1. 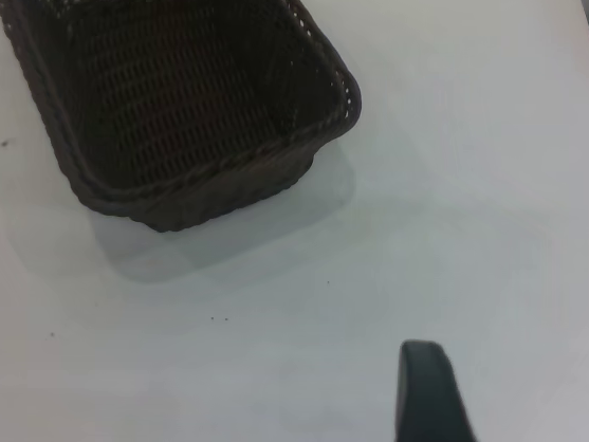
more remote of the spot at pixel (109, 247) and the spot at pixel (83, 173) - The spot at pixel (109, 247)
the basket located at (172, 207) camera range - 423 mm
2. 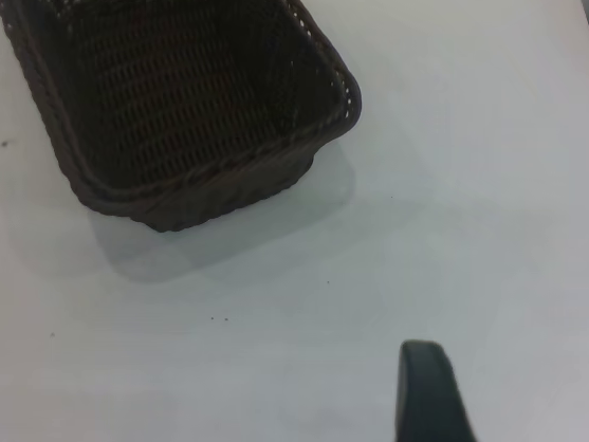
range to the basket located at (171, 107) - 531 mm
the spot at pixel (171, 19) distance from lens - 581 mm
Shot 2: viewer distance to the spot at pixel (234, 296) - 461 mm
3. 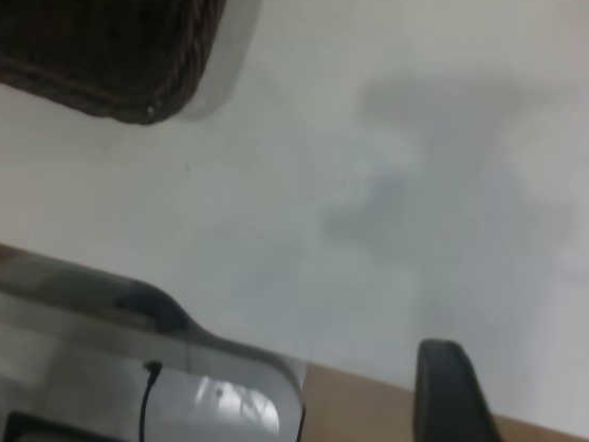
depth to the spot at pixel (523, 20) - 408 mm
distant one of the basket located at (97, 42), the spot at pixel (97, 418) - The spot at pixel (97, 418)
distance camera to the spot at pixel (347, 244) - 440 mm
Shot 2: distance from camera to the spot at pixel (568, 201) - 524 mm
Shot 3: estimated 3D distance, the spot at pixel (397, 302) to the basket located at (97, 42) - 260 mm
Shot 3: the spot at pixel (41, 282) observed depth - 871 mm
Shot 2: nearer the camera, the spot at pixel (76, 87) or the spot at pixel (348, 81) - The spot at pixel (348, 81)
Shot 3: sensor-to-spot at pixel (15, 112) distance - 439 mm
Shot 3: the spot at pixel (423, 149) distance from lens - 426 mm
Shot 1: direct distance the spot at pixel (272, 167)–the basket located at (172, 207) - 71 mm
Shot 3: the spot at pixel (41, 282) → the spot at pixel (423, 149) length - 630 mm
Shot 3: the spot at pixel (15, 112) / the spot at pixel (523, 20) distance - 337 mm
